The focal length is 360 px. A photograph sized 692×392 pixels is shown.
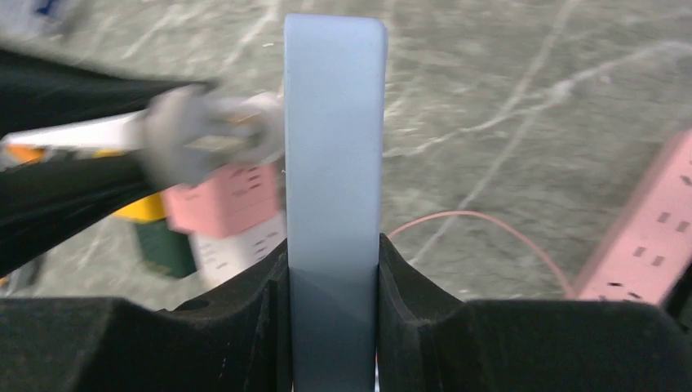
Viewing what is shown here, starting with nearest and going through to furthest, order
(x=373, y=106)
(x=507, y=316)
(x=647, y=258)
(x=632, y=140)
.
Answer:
1. (x=507, y=316)
2. (x=373, y=106)
3. (x=647, y=258)
4. (x=632, y=140)

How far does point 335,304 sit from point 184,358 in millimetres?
60

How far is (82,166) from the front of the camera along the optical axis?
0.328 feet

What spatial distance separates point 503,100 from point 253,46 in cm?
23.5

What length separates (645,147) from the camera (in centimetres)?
26.6

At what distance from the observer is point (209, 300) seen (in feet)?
0.25

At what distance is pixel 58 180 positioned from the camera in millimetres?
95

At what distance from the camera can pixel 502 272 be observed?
29.7 cm

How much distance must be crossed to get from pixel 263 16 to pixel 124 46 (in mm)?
167

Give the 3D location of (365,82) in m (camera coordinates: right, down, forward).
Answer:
(0.003, -0.031, 0.097)

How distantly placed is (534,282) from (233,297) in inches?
11.05

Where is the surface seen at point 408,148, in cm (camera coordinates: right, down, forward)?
(4.9, -4.0, 31.0)

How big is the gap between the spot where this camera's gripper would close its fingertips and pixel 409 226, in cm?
17.5

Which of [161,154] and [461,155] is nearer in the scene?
[161,154]

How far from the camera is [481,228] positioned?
0.30 meters

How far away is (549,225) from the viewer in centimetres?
28.6

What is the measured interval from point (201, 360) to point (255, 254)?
0.23 m

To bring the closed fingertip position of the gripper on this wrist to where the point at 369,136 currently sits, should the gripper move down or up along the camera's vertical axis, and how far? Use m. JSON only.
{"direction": "up", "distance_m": 0.035}

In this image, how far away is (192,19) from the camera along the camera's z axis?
0.36 metres

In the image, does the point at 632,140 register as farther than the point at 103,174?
Yes

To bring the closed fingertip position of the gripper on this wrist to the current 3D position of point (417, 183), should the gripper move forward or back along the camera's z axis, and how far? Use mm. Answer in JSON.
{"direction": "forward", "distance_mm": 161}

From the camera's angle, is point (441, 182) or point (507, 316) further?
point (441, 182)

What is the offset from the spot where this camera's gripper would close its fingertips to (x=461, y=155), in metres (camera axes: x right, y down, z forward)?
(0.098, -0.052, 0.151)

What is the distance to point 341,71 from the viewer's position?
96 millimetres

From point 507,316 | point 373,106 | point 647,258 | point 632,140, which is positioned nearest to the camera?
point 507,316

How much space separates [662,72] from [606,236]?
128 millimetres

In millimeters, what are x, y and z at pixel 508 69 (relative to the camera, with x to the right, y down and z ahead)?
(127, -102, 287)
